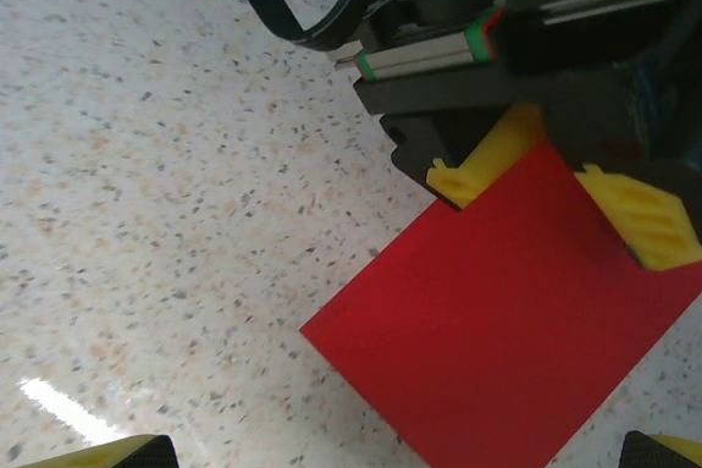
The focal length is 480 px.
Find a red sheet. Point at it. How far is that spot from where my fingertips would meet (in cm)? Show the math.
Where the fingertips would meet: pixel (399, 460), depth ≈ 9.3 cm
Red sheet: pixel (506, 313), depth ≈ 16.9 cm
Ahead = object depth - fingertip depth = 16.9 - 9.3 = 7.6 cm
Right of the fingertips ≈ 3.9 cm
Down from the fingertips ≈ -2.4 cm
Straight-line distance = √(ahead² + right² + down²) = √(7.6² + 3.9² + (-2.4)²) = 8.9 cm
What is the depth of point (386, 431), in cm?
16.7
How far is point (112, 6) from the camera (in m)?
0.18
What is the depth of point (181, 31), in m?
0.18
